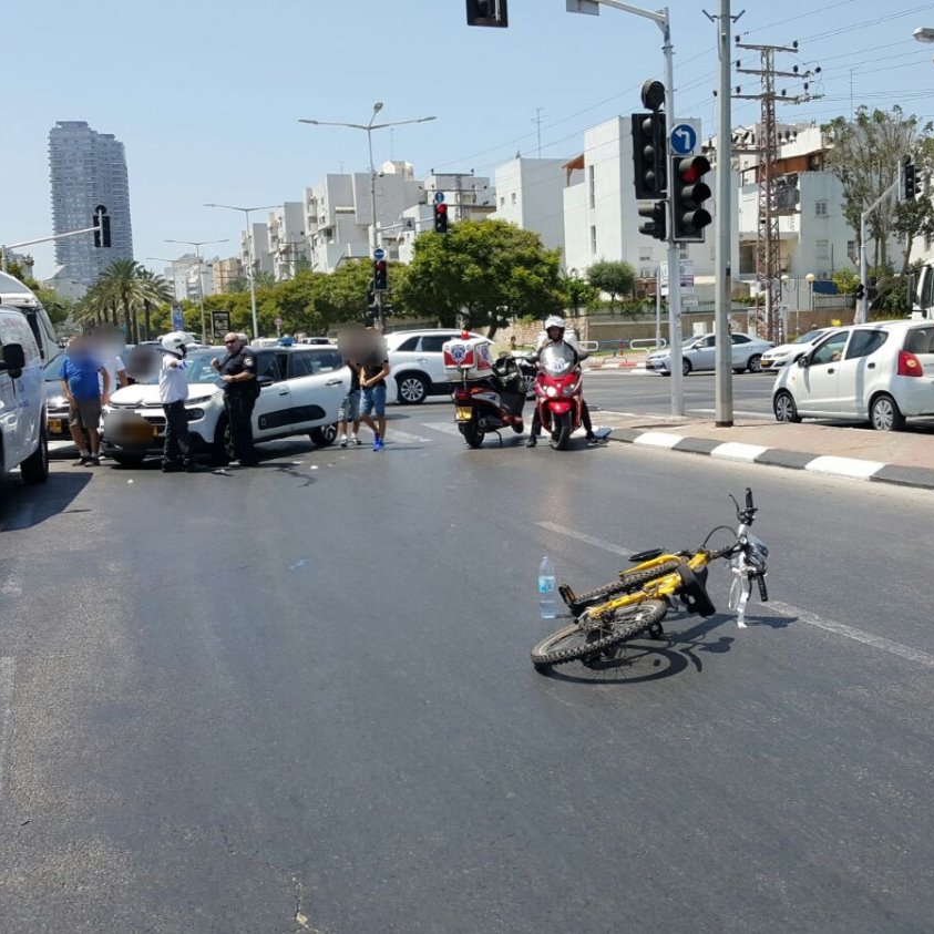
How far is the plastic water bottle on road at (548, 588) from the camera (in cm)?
644.1
